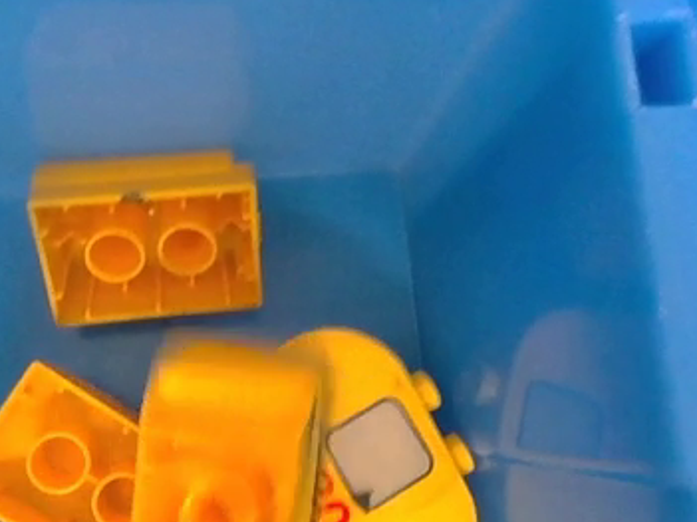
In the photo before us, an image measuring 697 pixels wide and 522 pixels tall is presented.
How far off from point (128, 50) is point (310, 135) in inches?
2.08

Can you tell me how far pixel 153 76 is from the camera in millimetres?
138

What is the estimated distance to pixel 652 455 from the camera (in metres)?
0.101

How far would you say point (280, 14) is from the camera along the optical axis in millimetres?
124

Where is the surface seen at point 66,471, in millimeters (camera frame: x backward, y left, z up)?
(-159, 60, -45)

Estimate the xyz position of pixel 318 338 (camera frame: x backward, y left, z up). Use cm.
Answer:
(-16.5, 0.6, -1.7)

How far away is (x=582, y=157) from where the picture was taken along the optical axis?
0.369 ft

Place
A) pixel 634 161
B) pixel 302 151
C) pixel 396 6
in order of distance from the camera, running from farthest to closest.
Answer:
1. pixel 302 151
2. pixel 396 6
3. pixel 634 161

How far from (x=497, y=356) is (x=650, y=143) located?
0.211 ft

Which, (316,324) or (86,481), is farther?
(316,324)

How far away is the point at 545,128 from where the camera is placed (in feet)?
0.404

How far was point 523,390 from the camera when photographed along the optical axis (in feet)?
0.472

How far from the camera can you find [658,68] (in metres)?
0.104

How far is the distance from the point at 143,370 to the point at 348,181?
0.228 ft

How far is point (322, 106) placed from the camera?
0.159 meters

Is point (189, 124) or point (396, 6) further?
point (189, 124)

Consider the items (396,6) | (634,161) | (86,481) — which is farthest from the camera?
(86,481)

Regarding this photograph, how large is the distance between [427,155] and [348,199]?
1.16 inches

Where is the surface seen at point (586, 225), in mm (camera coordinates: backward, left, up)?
(-113, -34, 5)

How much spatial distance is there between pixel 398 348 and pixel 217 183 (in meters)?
0.063

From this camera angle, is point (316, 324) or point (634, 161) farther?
point (316, 324)

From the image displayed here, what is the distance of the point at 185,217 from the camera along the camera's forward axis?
0.167 meters
